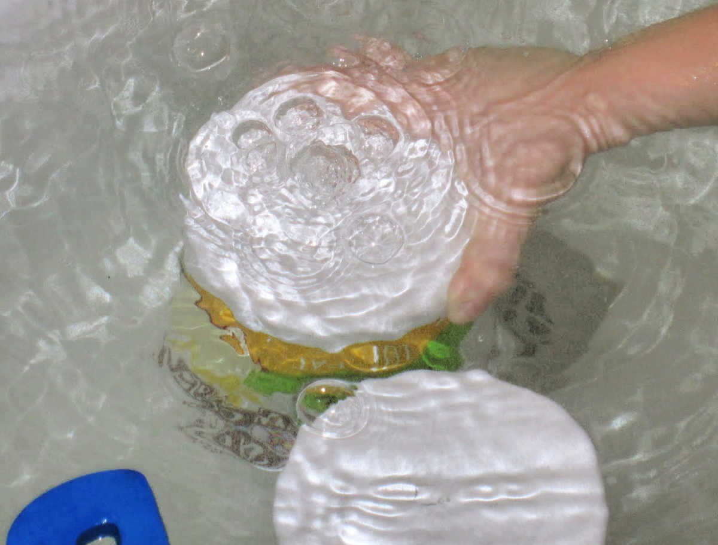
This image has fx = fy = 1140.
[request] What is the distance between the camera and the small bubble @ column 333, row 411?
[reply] From where the picture was taken, the small bubble @ column 333, row 411 is about 410 mm away.
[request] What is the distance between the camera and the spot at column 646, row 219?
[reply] From where the picture was taken, the spot at column 646, row 219 is about 460 mm away.
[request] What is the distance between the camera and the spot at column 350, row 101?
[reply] From where the picture was taken, the spot at column 350, row 101 is about 435 mm away.
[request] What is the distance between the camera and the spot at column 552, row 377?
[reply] From where the picture was taken, the spot at column 552, row 377 is about 437 mm away.
